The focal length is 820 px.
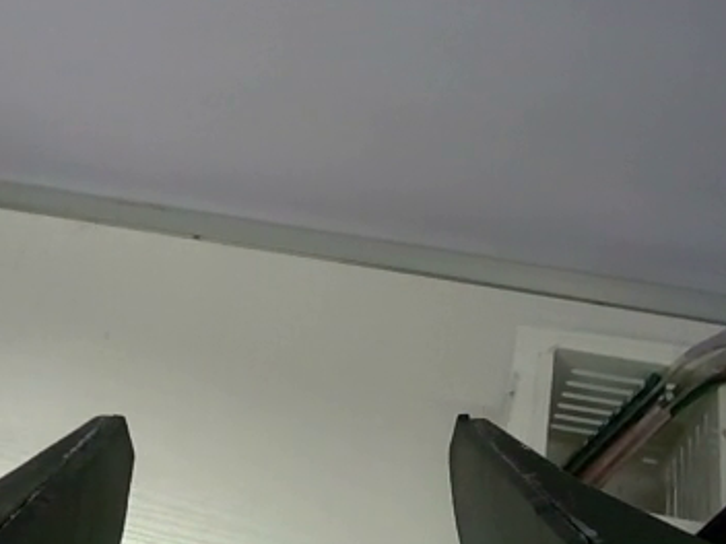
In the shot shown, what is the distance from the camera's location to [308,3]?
1.486ft

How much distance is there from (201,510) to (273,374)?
10.1cm

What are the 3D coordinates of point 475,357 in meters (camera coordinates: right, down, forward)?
(0.073, 0.057, 0.541)

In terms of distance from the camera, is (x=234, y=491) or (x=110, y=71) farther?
(x=110, y=71)

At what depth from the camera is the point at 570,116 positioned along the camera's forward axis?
1.588ft

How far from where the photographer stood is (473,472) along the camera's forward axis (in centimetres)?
12.9

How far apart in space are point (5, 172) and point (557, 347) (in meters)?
0.472

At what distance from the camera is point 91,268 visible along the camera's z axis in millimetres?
585

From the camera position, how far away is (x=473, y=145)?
1.700 ft

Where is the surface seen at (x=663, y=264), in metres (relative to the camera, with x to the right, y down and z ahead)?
(0.202, -0.004, 0.572)

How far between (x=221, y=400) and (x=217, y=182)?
0.169 m

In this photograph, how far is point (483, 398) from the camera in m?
0.524

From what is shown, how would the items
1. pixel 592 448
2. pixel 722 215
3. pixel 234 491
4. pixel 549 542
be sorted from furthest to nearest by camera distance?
pixel 722 215 → pixel 234 491 → pixel 592 448 → pixel 549 542

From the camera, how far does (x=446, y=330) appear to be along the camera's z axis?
55.2 cm

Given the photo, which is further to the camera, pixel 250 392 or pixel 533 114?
pixel 250 392

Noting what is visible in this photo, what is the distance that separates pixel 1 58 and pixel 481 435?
51.5 centimetres

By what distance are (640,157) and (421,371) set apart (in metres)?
0.185

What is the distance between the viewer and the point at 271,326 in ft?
1.822

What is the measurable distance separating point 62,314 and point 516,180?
32.4 centimetres

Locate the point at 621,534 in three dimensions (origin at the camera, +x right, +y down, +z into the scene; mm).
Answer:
(28, 28, 88)

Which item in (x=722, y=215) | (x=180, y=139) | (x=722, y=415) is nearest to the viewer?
(x=722, y=415)

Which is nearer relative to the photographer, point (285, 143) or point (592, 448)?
point (592, 448)

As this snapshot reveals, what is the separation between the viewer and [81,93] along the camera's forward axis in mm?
549
